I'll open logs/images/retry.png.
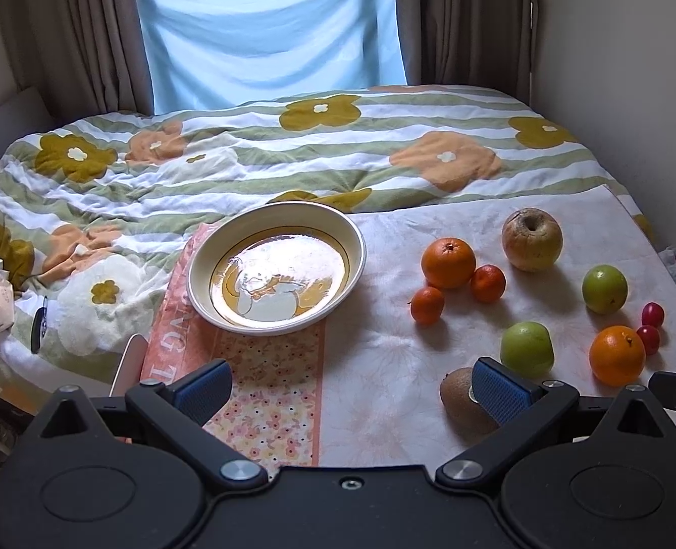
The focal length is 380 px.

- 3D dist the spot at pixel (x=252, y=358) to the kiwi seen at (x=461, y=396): 0.20 m
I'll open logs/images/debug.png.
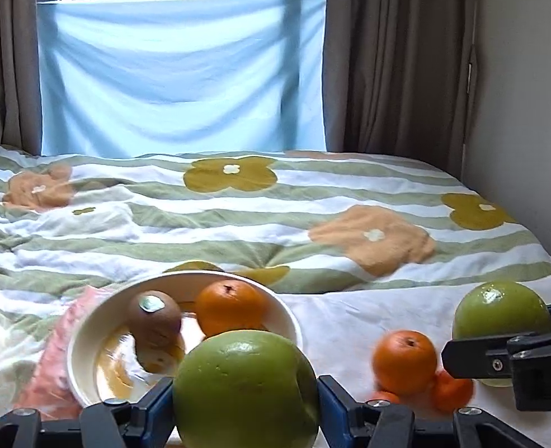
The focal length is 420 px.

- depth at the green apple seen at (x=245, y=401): 0.11 m
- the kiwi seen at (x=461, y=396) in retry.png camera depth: 0.28 m
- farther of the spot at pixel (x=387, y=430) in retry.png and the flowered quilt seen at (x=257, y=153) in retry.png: the flowered quilt seen at (x=257, y=153) in retry.png
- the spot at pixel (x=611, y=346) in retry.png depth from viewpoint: 0.27 m
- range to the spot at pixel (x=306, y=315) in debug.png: 0.41 m
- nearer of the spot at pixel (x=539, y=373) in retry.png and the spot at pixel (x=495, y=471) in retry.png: the spot at pixel (x=495, y=471) in retry.png
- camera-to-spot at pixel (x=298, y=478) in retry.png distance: 0.06 m
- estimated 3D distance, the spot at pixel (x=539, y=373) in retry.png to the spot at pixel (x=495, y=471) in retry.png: 0.28 m
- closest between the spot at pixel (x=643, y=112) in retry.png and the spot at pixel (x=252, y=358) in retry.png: the spot at pixel (x=252, y=358) in retry.png
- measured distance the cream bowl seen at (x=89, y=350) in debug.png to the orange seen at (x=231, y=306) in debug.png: 0.13 m
